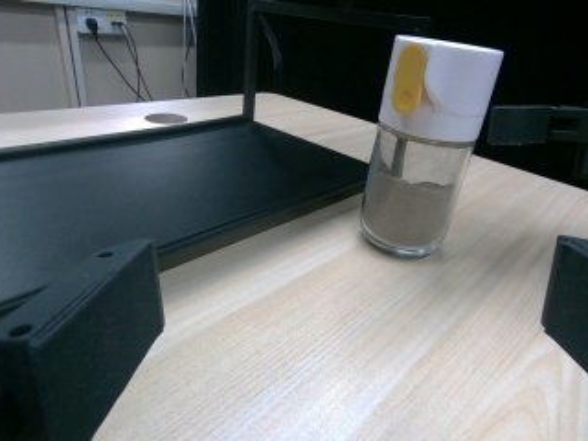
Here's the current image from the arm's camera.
**Question:** i need the depth for the shaker
Answer in cm. Return JSON.
**Answer:** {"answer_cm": 19.3}

**Question:** Estimate the shaker's real width, not how big it looks in the image. Answer in cm. Return JSON.
**Answer:** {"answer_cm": 5.4}

**Question:** how long is the shaker actually, not in the image
Answer in cm. Return JSON.
**Answer:** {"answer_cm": 12.6}

